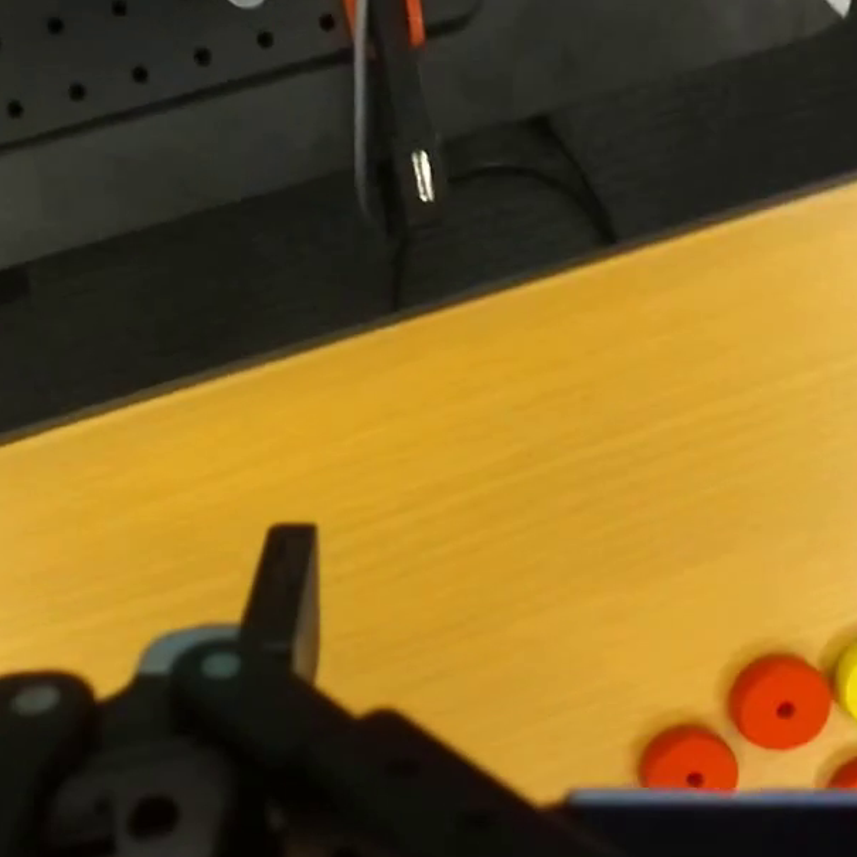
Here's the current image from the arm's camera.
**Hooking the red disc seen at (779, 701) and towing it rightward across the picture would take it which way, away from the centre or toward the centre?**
Away from the centre.

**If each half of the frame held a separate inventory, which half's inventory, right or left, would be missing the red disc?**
Left.

